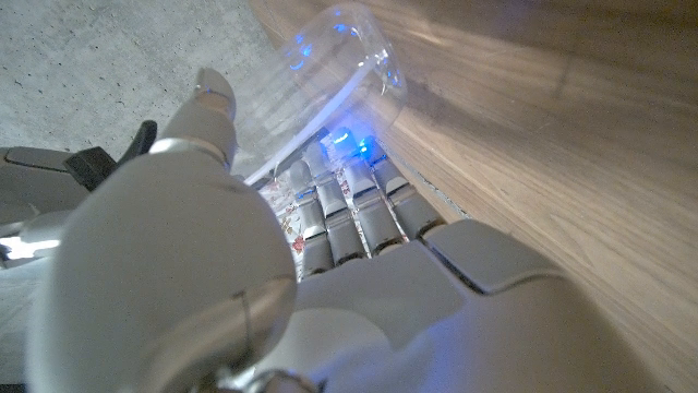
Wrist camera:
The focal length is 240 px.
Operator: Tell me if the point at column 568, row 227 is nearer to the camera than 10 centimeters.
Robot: Nope
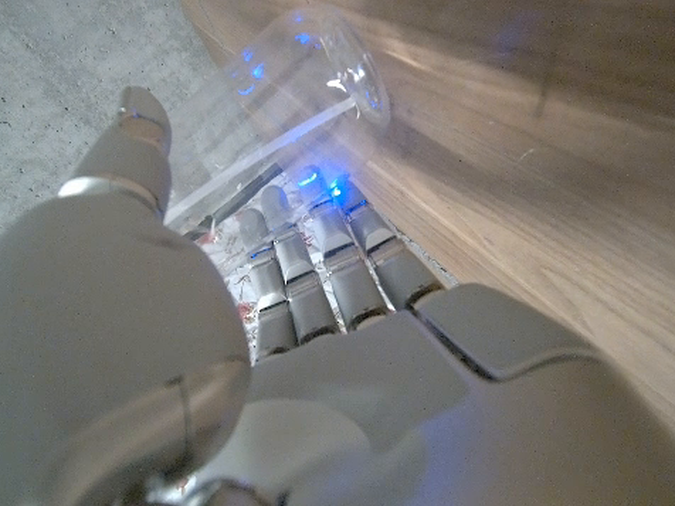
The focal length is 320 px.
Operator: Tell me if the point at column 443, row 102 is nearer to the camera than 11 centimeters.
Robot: Nope
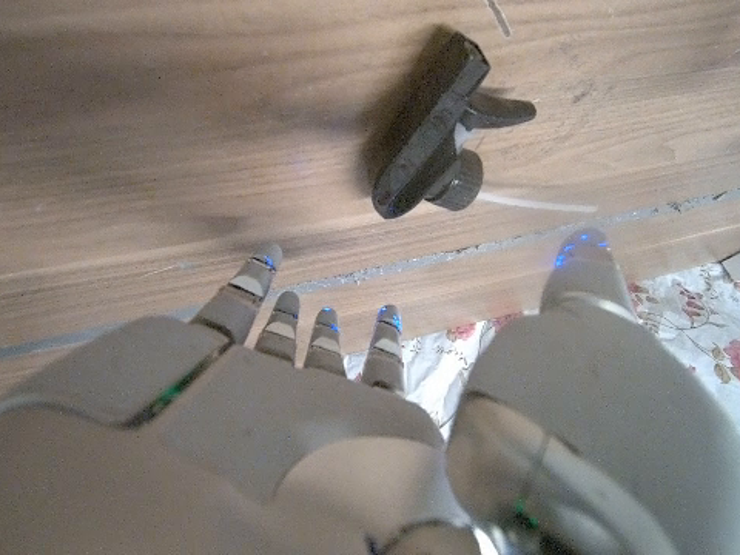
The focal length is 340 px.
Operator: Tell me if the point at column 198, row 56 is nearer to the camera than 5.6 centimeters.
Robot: Nope
